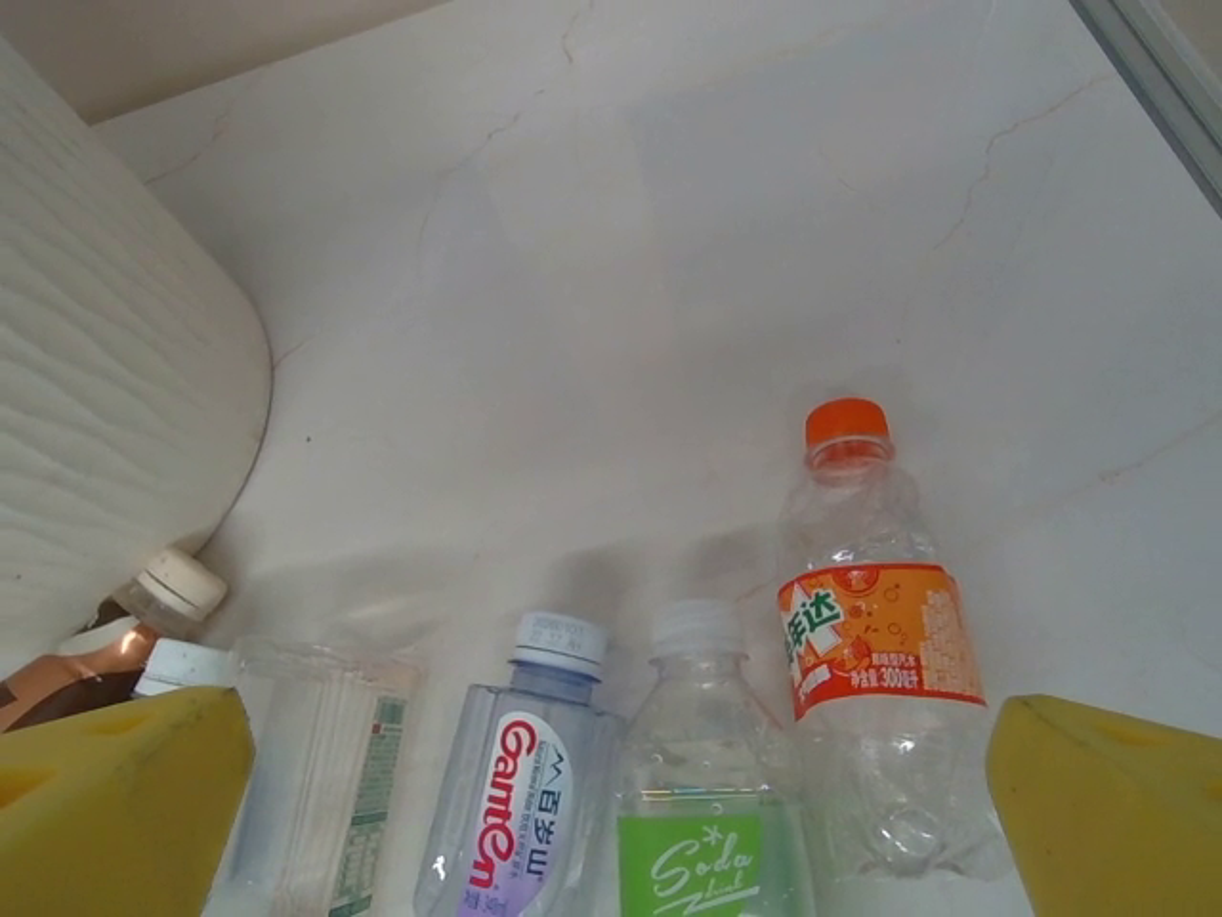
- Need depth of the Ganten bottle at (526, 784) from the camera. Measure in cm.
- 22.5 cm, roughly.
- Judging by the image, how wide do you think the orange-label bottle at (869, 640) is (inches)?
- The orange-label bottle at (869, 640): about 2.1 in.
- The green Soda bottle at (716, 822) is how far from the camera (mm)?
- Its depth is about 211 mm.
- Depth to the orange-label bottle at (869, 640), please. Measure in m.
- Somewhere near 0.223 m.
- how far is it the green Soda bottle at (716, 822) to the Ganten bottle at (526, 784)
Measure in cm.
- My estimate is 5.8 cm.
